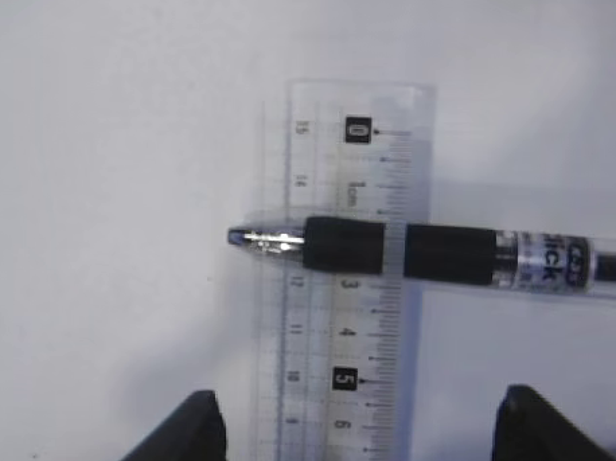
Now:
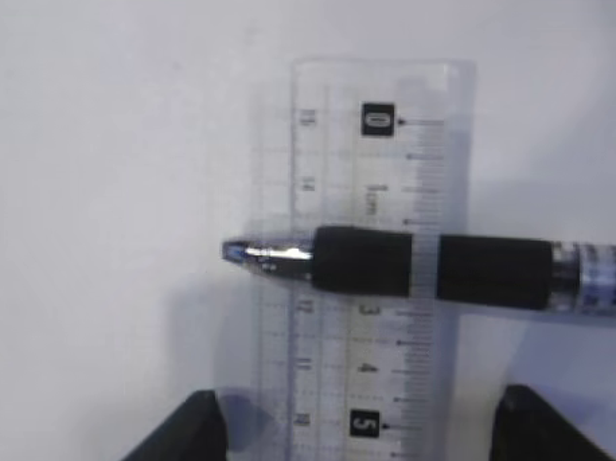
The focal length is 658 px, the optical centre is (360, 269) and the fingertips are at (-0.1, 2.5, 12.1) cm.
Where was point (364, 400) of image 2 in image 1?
[345, 359]
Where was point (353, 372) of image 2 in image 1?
[335, 336]
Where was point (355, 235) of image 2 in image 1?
[338, 224]
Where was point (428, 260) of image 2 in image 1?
[397, 243]
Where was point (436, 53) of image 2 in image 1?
[405, 75]
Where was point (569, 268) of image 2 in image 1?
[509, 251]
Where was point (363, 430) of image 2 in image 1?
[344, 384]
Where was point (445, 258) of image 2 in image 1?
[411, 243]
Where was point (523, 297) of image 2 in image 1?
[473, 275]
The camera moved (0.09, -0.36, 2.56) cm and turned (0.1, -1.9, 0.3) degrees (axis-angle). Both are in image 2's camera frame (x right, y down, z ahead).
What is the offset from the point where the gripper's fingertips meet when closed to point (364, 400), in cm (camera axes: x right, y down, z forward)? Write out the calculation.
In image 1: (345, 359)
Lens distortion: small
Without the rotation = (345, 359) rotated by (-0.1, 1.9, -0.3) degrees = (367, 360)
Disparity in y = 360 - 400 = -40 px
Pixels from centre = 360 - 269 = 91 px
Depth = (focal length * move down - pixels from centre * move ahead) / disparity = (658 * (-0.36) - 91 * 2.56) / (-40) = (-236.88 - 232.96) / (-40) = -469.84 / (-40) = 11.7 cm
Right of the camera = (x - centre x) * depth / focal length = (364 - 360) * 11.7 / 658 = 0.1 cm
Down from the camera = (y - centre y) * depth / focal length = (400 - 269) * 11.7 / 658 = 2.3 cm
From the fingertips = (right, down, depth) - fingertips = (0.1, 2.3, 11.7) - (-0.1, 2.5, 12.1) = (0.2, -0.2, -0.4) cm
Would the fingertips close on that exact spot? yes
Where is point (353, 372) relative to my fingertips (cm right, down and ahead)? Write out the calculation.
In image 1: (335, 336)
Lens distortion: small
Without the rotation = (335, 336) rotated by (-0.1, 1.9, -0.3) degrees = (357, 337)
Disparity in y = 337 - 372 = -35 px
Pixels from centre = 337 - 269 = 68 px
Depth = (focal length * move down - pixels from centre * move ahead) / disparity = (658 * (-0.36) - 68 * 2.56) / (-35) = (-236.88 - 174.08) / (-35) = -410.96 / (-35) = 11.7 cm
Right of the camera = (x - centre x) * depth / focal length = (353 - 360) * 11.7 / 658 = -0.1 cm
Down from the camera = (y - centre y) * depth / focal length = (372 - 269) * 11.7 / 658 = 1.8 cm
From the fingertips = (right, down, depth) - fingertips = (-0.1, 1.8, 11.7) - (-0.1, 2.5, 12.1) = (0.0, -0.7, -0.4) cm
Would the fingertips close on that exact spot? yes
